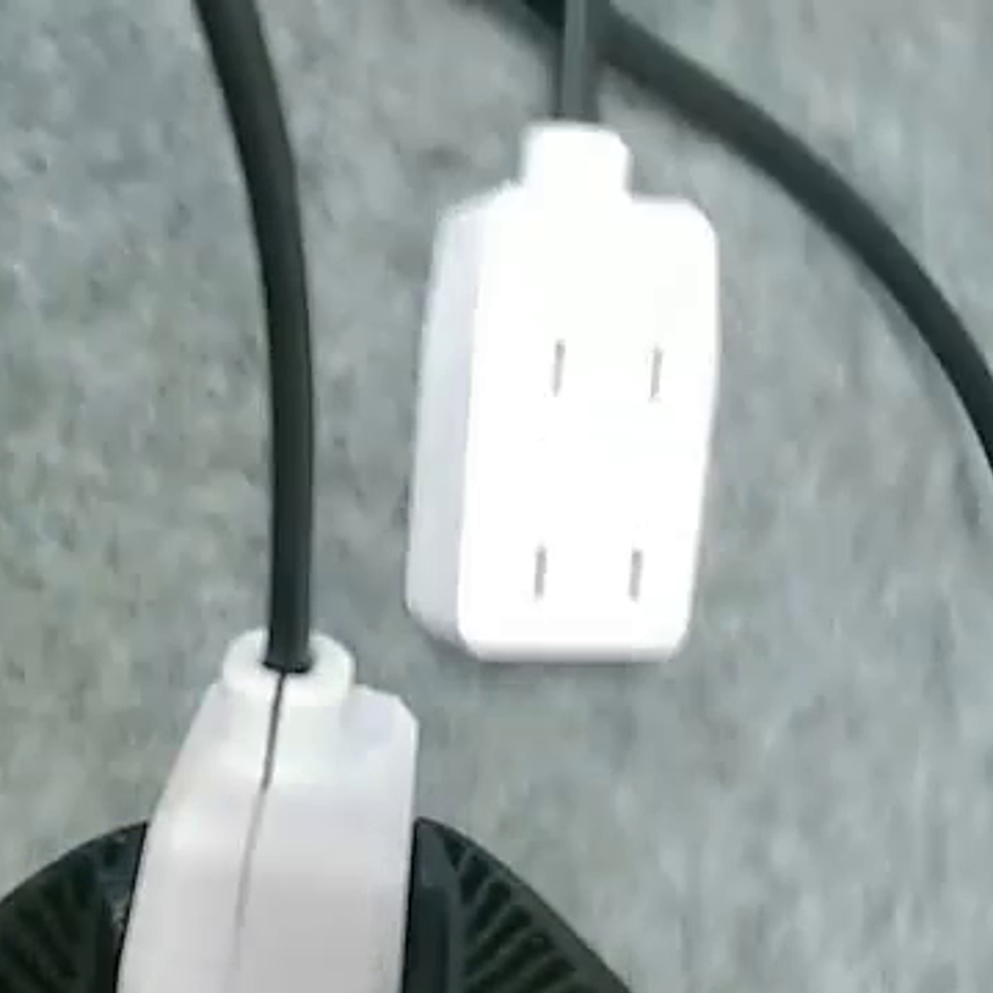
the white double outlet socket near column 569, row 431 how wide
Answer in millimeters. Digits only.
34
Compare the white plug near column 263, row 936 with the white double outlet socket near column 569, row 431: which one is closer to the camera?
white plug
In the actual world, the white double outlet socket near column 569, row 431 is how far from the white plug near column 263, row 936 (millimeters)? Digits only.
65
